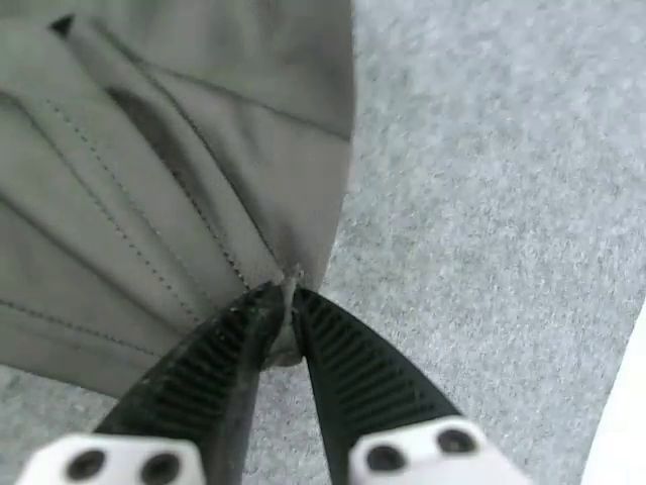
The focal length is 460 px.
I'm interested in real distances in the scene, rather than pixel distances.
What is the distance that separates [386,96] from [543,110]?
0.11m

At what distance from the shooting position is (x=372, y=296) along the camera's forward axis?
215 millimetres

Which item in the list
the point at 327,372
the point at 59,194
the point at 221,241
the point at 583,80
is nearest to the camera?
the point at 327,372

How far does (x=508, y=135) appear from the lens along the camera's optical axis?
0.808 feet

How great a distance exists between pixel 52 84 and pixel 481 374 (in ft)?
0.84

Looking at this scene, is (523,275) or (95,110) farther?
(523,275)

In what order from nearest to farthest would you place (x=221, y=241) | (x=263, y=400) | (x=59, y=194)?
1. (x=59, y=194)
2. (x=221, y=241)
3. (x=263, y=400)

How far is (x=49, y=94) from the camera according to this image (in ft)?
0.43

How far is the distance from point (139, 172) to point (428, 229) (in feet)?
0.46

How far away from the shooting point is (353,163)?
0.20m

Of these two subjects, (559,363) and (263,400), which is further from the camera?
(559,363)

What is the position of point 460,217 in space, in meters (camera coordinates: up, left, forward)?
(0.010, -0.075, 0.238)

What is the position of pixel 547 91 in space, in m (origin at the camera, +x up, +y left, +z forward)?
(0.080, -0.128, 0.256)

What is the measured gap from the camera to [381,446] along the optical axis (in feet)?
0.25

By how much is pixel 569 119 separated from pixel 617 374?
0.710 ft

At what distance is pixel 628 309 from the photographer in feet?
1.16

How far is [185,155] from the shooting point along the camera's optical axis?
150 mm

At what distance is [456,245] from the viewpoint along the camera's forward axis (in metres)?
0.24

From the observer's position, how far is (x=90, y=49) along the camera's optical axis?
0.446 ft

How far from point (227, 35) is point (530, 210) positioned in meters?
0.20

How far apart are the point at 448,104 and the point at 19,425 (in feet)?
0.69

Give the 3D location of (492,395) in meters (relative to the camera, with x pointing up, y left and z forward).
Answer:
(-0.097, -0.107, 0.281)
